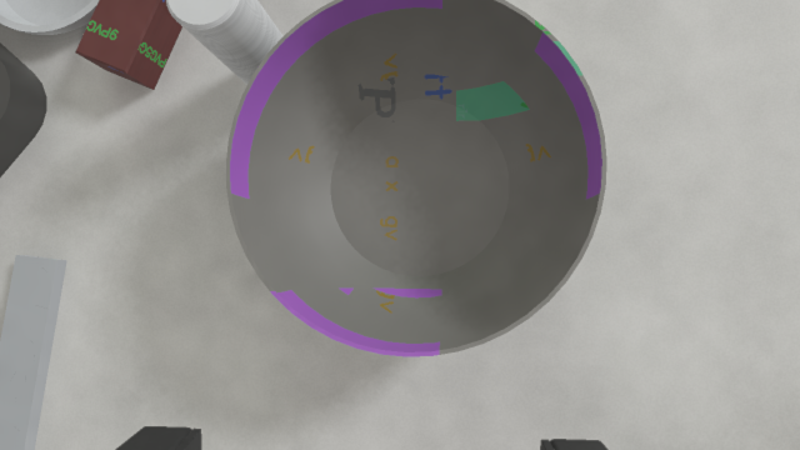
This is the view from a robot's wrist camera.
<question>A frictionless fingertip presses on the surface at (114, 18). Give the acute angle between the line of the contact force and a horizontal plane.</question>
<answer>~90°</answer>
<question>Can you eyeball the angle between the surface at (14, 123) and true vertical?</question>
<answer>~0°</answer>
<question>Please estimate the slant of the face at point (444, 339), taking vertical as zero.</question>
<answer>~9°</answer>
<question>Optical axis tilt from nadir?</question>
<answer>~8°</answer>
